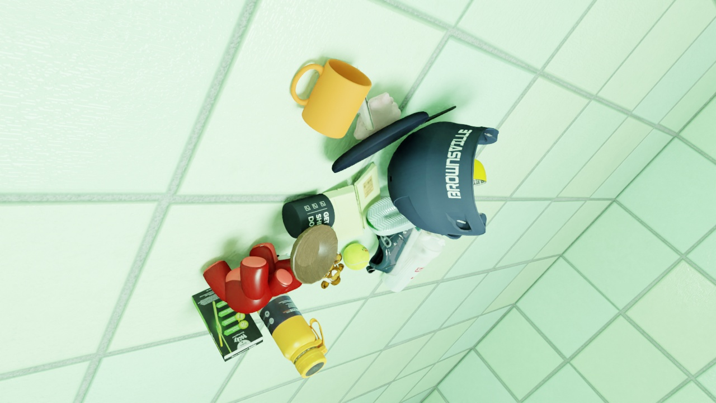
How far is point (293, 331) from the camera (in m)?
1.038
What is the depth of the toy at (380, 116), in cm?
91.2
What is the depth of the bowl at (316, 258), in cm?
96.1
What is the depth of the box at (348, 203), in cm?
111.2
